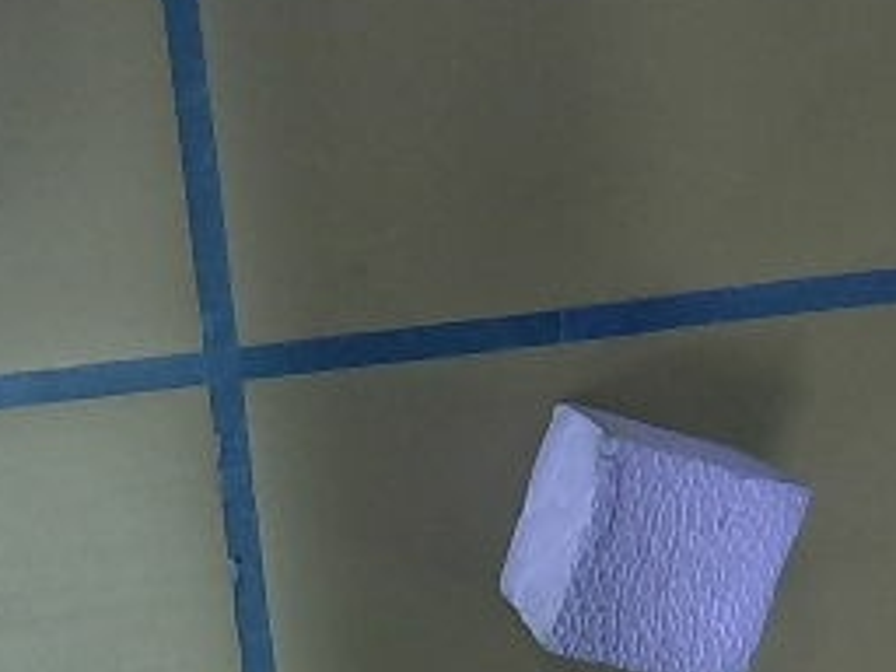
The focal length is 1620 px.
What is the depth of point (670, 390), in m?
0.471
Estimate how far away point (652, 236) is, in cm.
46.1
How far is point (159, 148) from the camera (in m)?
0.449
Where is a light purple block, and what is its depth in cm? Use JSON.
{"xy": [649, 551], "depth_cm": 41.6}
